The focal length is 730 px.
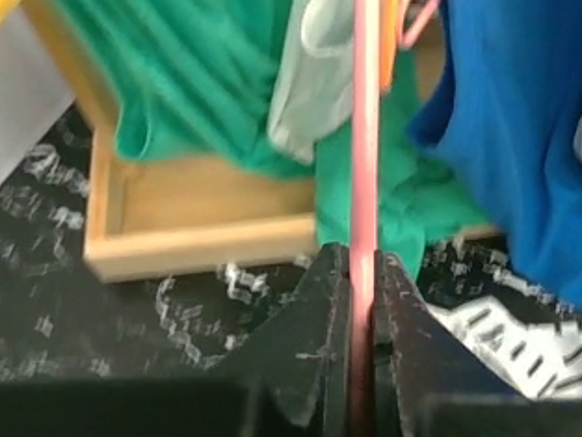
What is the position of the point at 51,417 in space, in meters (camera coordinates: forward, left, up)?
(0.035, 0.011, -0.009)

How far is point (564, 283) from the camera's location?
0.602 meters

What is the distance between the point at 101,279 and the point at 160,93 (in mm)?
240

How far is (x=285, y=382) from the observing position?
0.265ft

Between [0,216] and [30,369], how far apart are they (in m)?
0.156

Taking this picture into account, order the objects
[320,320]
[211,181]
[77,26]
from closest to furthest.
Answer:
1. [320,320]
2. [77,26]
3. [211,181]

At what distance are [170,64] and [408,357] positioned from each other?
427 millimetres

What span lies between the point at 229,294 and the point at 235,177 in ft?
0.374

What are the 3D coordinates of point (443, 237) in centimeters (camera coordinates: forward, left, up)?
(61.2, -13.1, -1.6)

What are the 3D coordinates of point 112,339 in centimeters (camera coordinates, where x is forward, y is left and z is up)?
(65.2, 15.1, -10.3)

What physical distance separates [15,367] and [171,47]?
0.337 meters

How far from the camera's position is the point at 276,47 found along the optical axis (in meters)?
0.601

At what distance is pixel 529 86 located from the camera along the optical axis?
0.510m

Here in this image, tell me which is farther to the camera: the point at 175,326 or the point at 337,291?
the point at 175,326

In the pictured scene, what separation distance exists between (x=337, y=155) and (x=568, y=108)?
7.39 inches

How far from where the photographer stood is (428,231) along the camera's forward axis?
23.90 inches

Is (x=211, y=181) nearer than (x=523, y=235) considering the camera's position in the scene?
No

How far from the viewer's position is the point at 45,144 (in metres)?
0.751

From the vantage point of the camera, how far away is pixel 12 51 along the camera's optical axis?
0.677m

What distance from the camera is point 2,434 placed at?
3.5 cm

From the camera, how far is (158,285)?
0.669m

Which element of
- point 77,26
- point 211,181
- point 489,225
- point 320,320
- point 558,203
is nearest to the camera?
point 320,320
